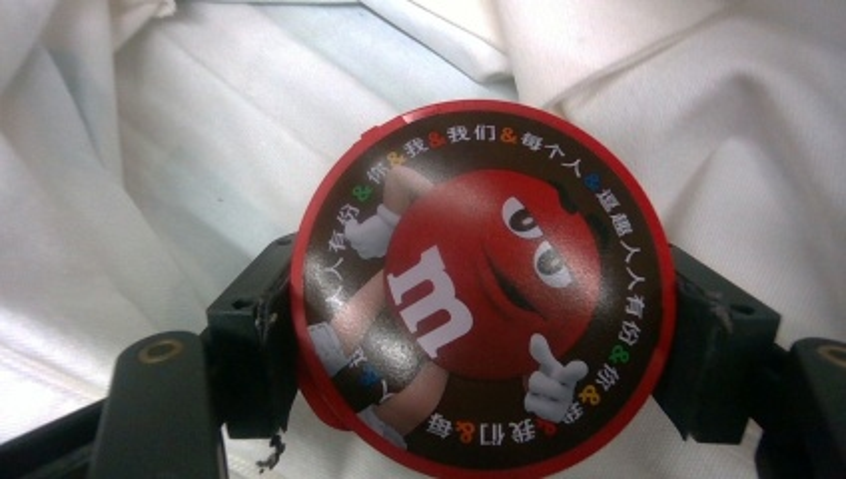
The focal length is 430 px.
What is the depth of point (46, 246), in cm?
10.4
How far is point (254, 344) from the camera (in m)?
0.07
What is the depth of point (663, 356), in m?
0.07
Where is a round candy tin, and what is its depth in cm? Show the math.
Pixel: (483, 298)
Edge pixels: (292, 288), (673, 288)
Size in the image = 673 - 292 = 381 px
Real size ≈ 6.8 cm
Distance = focal length * real size / size in the image = 430 * 6.8 / 381 = 7.7 cm
